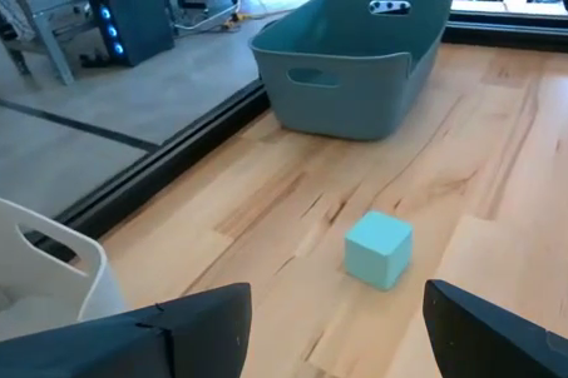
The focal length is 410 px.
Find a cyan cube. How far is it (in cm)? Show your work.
Position in the image: (379, 235)
Opposite edges: (362, 279), (392, 218)
Span in the image = √((392 - 362)² + (279 - 218)²) = 68 px
Actual span ≈ 4.0 cm
Distance from the camera = focal length × actual span / span in the image = 410 × 4.0 / 68 = 24.1 cm
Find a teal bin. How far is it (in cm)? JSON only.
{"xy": [354, 61], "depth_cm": 30.0}
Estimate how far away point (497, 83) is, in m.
0.421
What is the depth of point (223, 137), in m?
0.385
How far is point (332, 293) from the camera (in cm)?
24.3
